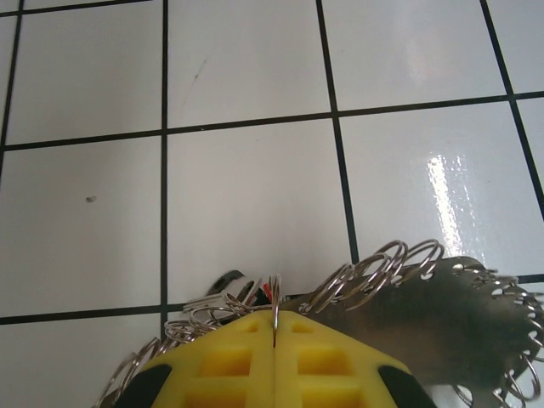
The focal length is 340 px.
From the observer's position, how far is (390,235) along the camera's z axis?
0.17m

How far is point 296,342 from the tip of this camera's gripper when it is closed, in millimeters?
22

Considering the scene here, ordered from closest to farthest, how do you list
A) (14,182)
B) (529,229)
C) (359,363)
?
1. (359,363)
2. (529,229)
3. (14,182)

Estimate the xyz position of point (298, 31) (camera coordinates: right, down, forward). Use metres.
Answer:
(0.018, -0.109, 0.209)

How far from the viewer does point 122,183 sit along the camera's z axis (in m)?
0.19

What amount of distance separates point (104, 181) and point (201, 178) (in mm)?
56

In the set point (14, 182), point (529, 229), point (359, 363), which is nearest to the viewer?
point (359, 363)

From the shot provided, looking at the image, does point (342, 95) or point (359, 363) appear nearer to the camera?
point (359, 363)

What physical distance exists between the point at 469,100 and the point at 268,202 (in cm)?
12.9

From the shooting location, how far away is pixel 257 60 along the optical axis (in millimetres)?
206

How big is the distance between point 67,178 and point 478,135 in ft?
0.77

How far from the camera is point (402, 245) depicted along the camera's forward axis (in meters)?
0.17

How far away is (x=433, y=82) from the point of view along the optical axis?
0.19 metres

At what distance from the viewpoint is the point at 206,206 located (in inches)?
7.28

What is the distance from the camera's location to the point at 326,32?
0.21 metres

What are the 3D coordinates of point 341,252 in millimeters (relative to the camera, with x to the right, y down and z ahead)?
(37, 24, 174)

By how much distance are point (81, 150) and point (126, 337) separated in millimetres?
111

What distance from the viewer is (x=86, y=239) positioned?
7.26 inches

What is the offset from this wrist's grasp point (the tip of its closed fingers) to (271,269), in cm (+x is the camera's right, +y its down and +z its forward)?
(-0.1, -0.2, 8.0)

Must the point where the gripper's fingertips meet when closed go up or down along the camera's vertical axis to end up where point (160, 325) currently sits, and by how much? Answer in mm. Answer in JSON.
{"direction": "down", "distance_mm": 27}

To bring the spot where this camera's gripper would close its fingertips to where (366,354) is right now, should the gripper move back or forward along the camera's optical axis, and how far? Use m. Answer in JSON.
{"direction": "back", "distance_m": 0.025}

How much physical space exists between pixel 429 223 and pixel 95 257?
179 mm

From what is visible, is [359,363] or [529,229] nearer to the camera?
[359,363]

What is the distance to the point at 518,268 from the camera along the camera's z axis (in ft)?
0.55

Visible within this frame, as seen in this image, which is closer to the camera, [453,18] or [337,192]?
[337,192]

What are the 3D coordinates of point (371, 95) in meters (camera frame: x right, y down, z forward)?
(0.059, -0.064, 0.195)

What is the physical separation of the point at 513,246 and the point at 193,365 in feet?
0.57
